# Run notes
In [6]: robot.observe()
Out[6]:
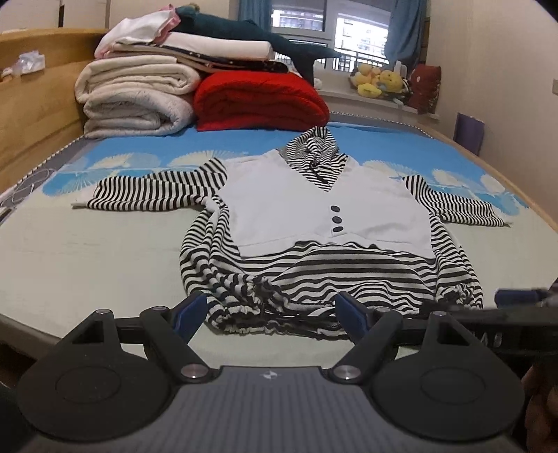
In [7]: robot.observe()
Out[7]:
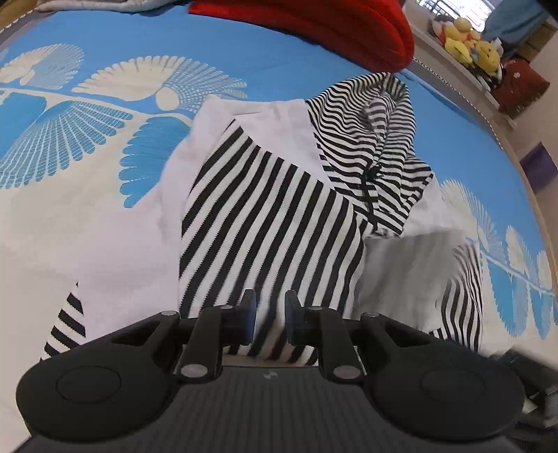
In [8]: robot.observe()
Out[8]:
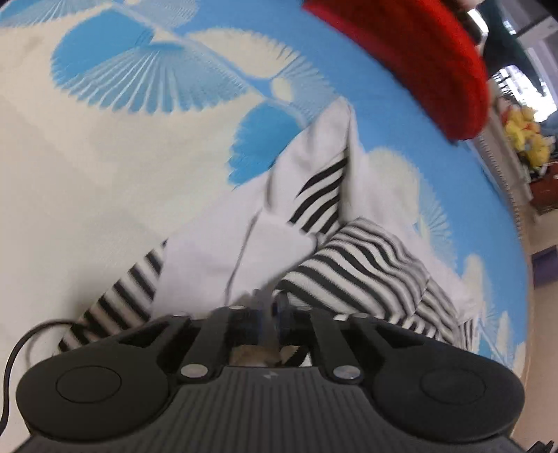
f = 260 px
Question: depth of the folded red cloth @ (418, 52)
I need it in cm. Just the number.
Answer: 41.9

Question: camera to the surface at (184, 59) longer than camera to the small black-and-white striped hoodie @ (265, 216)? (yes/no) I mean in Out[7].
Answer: yes

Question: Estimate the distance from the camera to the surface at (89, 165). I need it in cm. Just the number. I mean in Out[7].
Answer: 21.2

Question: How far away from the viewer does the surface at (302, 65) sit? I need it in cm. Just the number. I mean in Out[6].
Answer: 106.6

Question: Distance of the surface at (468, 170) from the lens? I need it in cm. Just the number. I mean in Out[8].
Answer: 58.5

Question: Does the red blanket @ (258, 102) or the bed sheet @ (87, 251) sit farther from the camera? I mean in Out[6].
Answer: red blanket

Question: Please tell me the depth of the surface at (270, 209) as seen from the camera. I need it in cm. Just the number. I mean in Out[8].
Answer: 21.5

